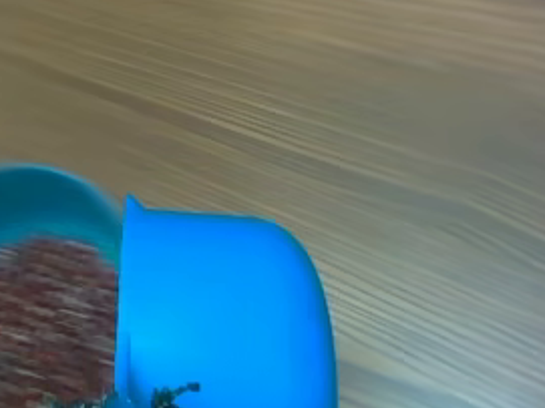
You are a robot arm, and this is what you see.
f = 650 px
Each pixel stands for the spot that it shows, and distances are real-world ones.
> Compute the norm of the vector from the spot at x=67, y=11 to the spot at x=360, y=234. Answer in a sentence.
From the spot at x=67, y=11 to the spot at x=360, y=234 it is 29.1 cm.
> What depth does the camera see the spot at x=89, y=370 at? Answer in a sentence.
From the lens, the spot at x=89, y=370 is about 32.7 cm away.
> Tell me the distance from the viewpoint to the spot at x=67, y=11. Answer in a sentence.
In camera coordinates, the spot at x=67, y=11 has a depth of 49.8 cm.
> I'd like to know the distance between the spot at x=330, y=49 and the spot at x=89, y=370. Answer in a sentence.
The 3D distance between the spot at x=330, y=49 and the spot at x=89, y=370 comes to 26.3 cm.
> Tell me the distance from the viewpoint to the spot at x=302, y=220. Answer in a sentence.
From the lens, the spot at x=302, y=220 is about 40.4 cm away.
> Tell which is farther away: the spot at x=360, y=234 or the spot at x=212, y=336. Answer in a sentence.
Of the spot at x=360, y=234 and the spot at x=212, y=336, the more remote from the camera is the spot at x=360, y=234.
